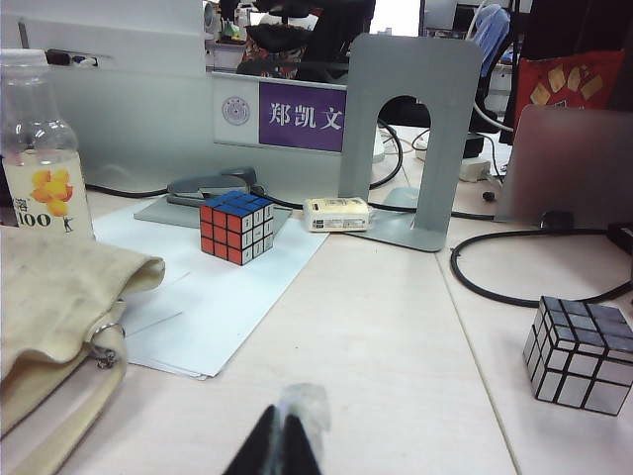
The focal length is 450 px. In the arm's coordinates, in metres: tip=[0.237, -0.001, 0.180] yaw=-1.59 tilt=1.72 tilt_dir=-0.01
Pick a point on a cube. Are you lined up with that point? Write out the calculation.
Cube: pixel (234, 225)
Going straight down, the gripper lands: below the image
Error right in the image ≈ -0.084 m
Error up in the image ≈ 0.357 m
Image right, in the arm's axes = (cos(yaw), sin(yaw)) = (cos(-1.59), sin(-1.59)) = (-0.019, -1.000)
Image up, in the arm's axes = (-sin(yaw), cos(yaw)) = (1.000, -0.019)
Move = error right * image right + error up * image up = -0.084 * (-0.019, -1.000) + 0.357 * (1.000, -0.019) = (0.359, 0.077) m
Target = tip + move = (0.237, -0.001) + (0.359, 0.077) = (0.596, 0.076) m
Distance to move = sqrt(0.359^2 + 0.077^2) = 0.367 m
Lined up (within 0.02 m)? 0.367 >= 0.02, so no
